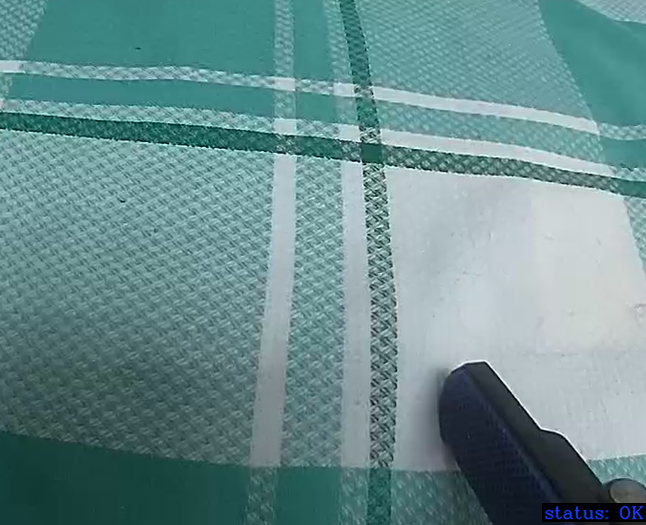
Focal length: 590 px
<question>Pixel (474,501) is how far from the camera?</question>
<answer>11.1 cm</answer>
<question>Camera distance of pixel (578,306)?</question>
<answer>13.9 cm</answer>
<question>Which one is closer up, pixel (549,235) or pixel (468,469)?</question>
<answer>pixel (468,469)</answer>
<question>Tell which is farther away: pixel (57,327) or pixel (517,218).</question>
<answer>pixel (517,218)</answer>
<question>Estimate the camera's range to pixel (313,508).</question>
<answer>10.4 cm</answer>
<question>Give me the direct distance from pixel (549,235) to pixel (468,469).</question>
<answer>6.9 cm</answer>
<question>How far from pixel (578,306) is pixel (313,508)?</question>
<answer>8.1 cm</answer>
